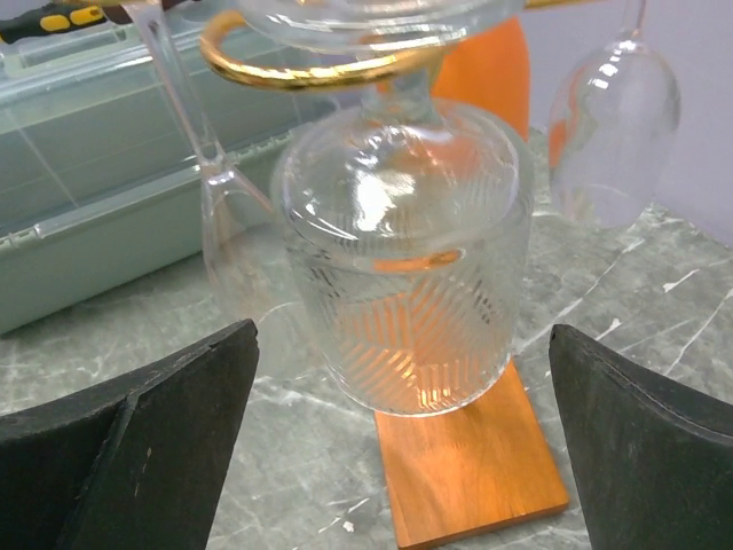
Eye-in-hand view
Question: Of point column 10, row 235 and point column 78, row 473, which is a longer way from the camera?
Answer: point column 10, row 235

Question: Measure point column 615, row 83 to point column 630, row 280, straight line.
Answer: 0.273 m

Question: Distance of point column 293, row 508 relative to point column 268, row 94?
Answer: 0.368 m

